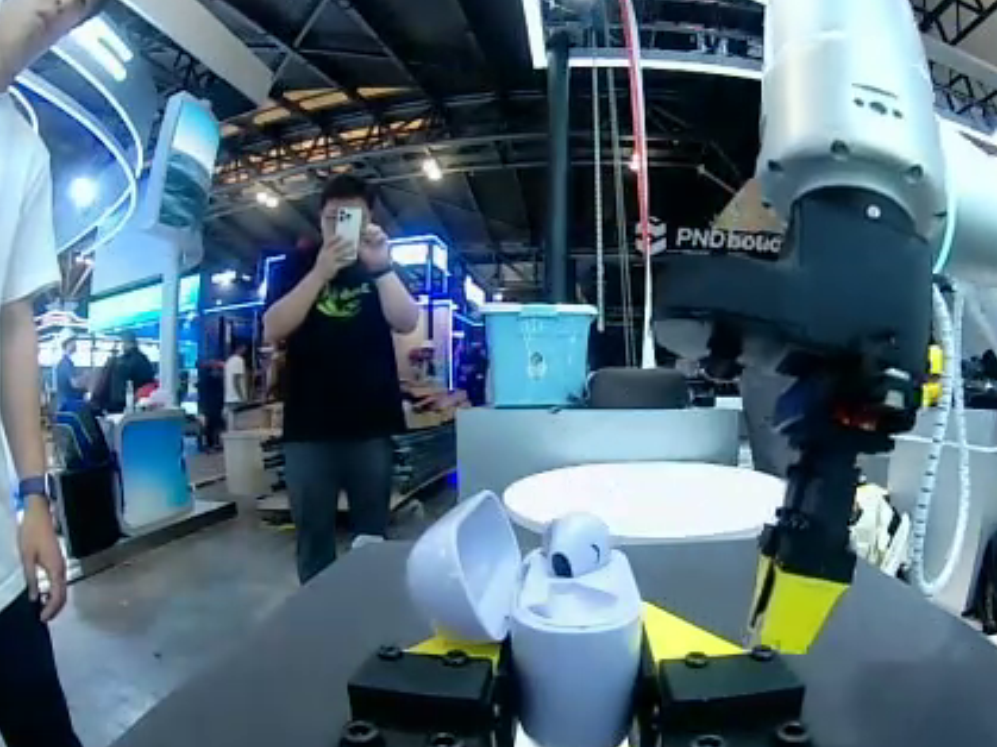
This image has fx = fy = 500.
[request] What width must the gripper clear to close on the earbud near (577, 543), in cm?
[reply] 1.4 centimeters
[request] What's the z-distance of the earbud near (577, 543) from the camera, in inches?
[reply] 4.0 inches
